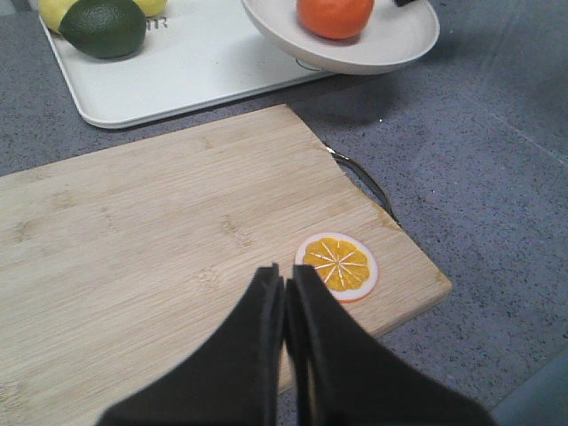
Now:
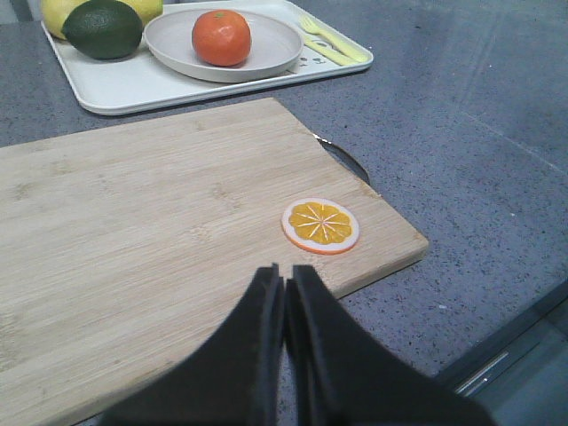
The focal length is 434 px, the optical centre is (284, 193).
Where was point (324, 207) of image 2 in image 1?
[340, 243]
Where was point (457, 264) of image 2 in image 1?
[481, 304]
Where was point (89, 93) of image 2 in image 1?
[91, 102]
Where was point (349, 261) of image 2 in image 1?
[366, 310]
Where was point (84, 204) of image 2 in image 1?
[88, 245]
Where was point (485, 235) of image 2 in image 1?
[511, 268]
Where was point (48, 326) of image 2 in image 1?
[54, 396]
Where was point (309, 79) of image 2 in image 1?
[324, 76]
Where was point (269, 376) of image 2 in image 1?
on the gripper
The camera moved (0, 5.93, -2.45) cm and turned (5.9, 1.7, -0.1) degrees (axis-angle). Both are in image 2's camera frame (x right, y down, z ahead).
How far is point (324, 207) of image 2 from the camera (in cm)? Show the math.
Match in image 1: (340, 243)
Lens distortion: small
Without the rotation = (340, 243) rotated by (-5.9, -1.7, 0.1) degrees = (328, 289)
Parallax in y = 289 − 207 = 82 px
Pixels from centre = 289 − 193 = 96 px
Depth = (focal length × move down − pixels from centre × move ahead) / parallax = (434 × 5.93 − 96 × (-2.45)) / 82 = (2573.62 − (-235.2)) / 82 = 2808.82 / 82 = 34.3 cm
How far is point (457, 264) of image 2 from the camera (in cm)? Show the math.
Match in image 1: (481, 304)
Lens distortion: small
Without the rotation = (481, 304) rotated by (-5.9, -1.7, 0.1) degrees = (471, 352)
Parallax in y = 352 − 264 = 88 px
Pixels from centre = 352 − 193 = 159 px
Depth = (focal length × move down − pixels from centre × move ahead) / parallax = (434 × 5.93 − 159 × (-2.45)) / 88 = (2573.62 − (-389.55)) / 88 = 2963.17 / 88 = 33.7 cm
